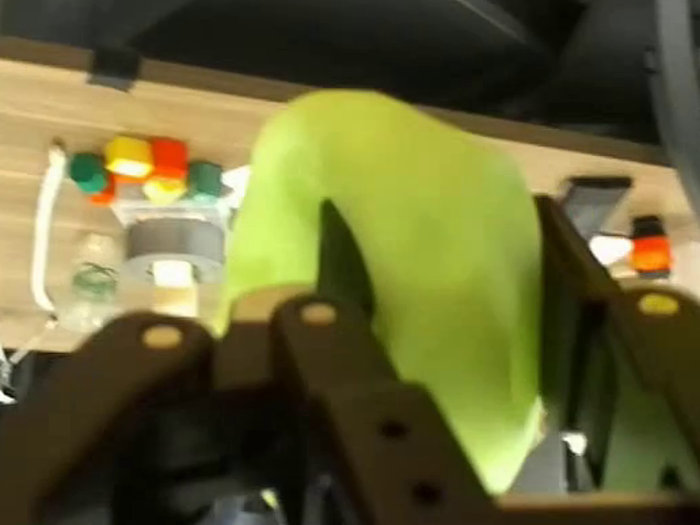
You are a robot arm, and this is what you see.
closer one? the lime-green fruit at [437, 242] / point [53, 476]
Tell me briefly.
Closer: point [53, 476]
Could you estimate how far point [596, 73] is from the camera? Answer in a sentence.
It's roughly 110.6 centimetres from the lens.
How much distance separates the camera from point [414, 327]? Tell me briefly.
15.0 centimetres.
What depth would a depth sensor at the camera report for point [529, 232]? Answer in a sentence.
The camera is 16.0 centimetres from point [529, 232].
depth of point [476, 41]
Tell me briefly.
Estimated at 108.4 centimetres.
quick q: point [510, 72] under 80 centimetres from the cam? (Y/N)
N
